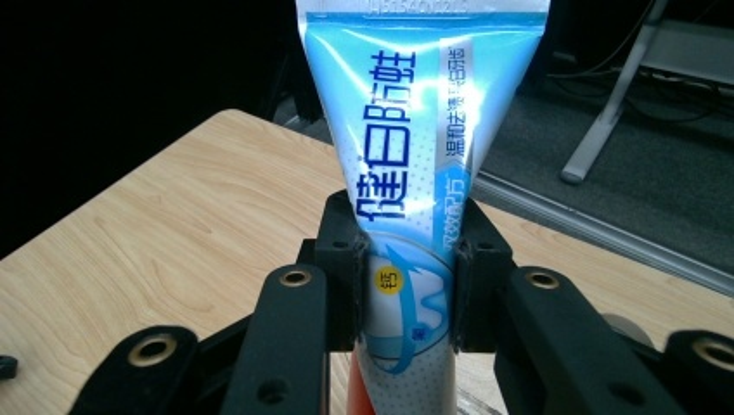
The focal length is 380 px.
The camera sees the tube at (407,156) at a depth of 8cm.
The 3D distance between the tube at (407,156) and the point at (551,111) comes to 163cm.
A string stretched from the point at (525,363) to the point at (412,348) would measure 3cm.
